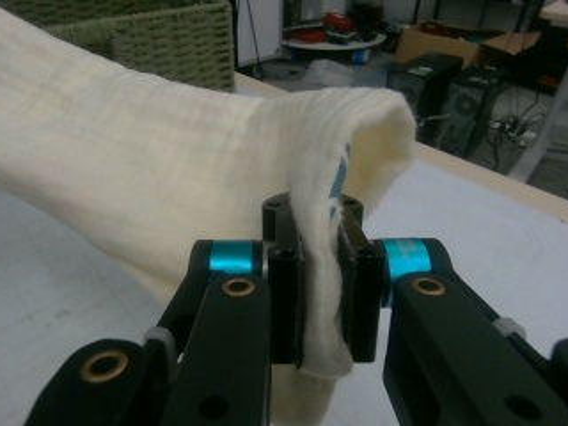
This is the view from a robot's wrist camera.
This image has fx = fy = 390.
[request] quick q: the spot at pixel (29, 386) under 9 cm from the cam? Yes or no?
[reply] no
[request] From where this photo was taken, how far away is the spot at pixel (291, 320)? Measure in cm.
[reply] approx. 8.0 cm
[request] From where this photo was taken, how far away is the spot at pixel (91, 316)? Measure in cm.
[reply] approx. 23.4 cm
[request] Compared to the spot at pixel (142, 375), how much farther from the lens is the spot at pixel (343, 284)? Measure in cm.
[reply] approx. 3.3 cm
